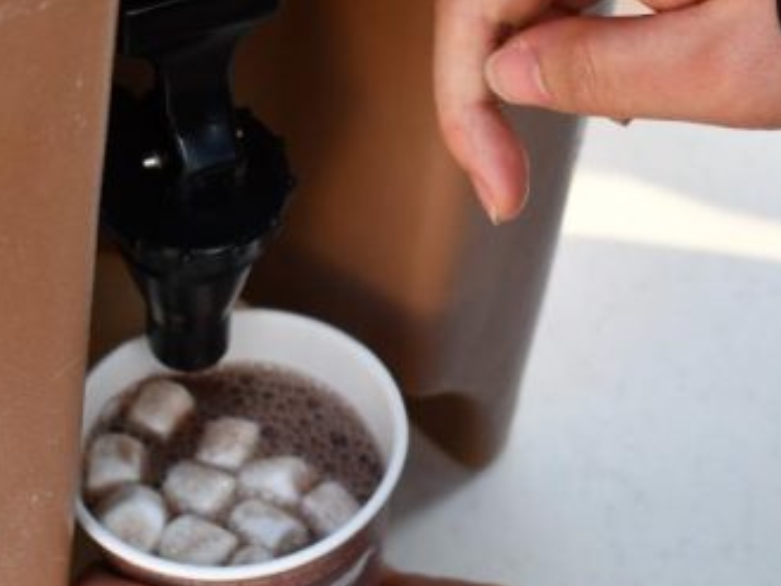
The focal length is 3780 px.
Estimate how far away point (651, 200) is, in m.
1.148
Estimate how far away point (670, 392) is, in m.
1.086
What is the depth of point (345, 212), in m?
0.993
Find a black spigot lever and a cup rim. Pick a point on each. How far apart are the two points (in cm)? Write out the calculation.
Black spigot lever: at (193, 155), depth ≈ 88.8 cm
Cup rim: at (278, 561), depth ≈ 92.7 cm
Difference across the image ≈ 10.0 cm
Depth difference = 92.7 - 88.8 = 3.9 cm
Total distance = √(difference across the image² + depth difference²) = √(10.0² + 3.9²) = 10.7 cm
